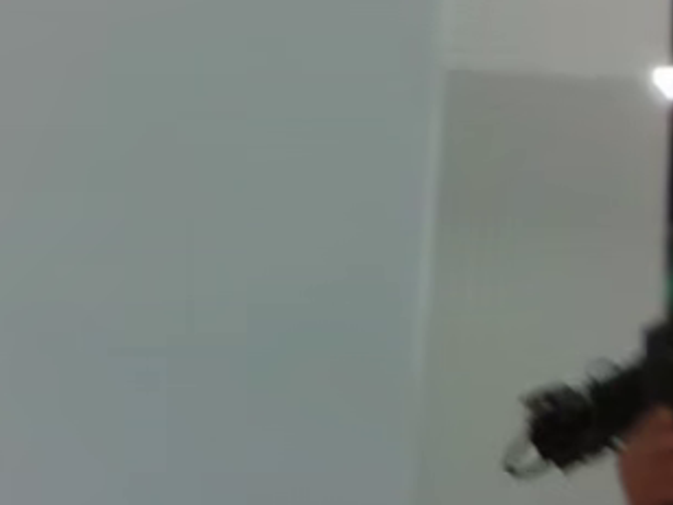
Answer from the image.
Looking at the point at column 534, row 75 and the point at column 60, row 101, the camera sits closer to the point at column 60, row 101.
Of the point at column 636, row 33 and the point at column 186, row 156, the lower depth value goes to the point at column 186, row 156.
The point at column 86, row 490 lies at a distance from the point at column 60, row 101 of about 10.6 in.
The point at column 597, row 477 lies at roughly 66.0 in from the camera.
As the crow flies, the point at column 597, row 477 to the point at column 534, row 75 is 21.9 in.
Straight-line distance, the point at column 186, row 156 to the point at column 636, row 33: 45.0 in.
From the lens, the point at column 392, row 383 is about 34.4 in away.
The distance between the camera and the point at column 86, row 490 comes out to 32.9 in.
